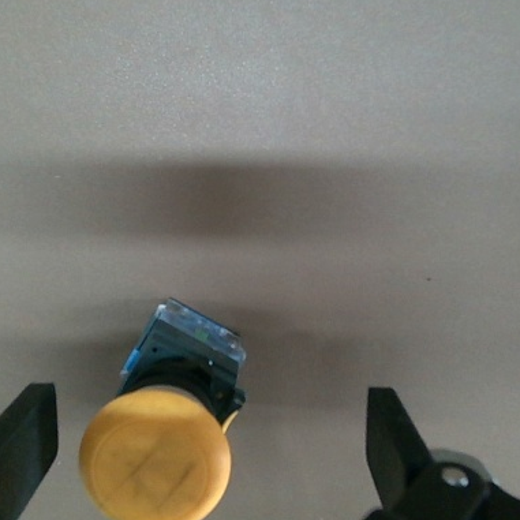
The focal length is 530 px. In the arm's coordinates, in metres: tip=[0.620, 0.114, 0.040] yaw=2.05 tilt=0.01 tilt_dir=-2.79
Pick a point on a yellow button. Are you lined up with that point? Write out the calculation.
Yellow button: pixel (156, 451)
Spot straight below the gripper: (217, 400)
Error right in the image ≈ -0.013 m
Error up in the image ≈ 0.005 m, ignoring height (the point only appears below the landing spot because of the viewpoint)
Image right, in the arm's axes = (cos(yaw), sin(yaw)) = (cos(2.05), sin(2.05)) = (-0.461, 0.887)
Image up, in the arm's axes = (-sin(yaw), cos(yaw)) = (-0.887, -0.461)
Move = error right × image right + error up × image up = -0.013 × (-0.461, 0.887) + 0.005 × (-0.887, -0.461) = (0.002, -0.014) m
Target = tip + move = (0.620, 0.114) + (0.002, -0.014) = (0.622, 0.100) m
Length of the move = √(0.002² + (-0.014)²) = 0.014 m
Lined up (within 0.02 m)? 0.014 < 0.02, so yes
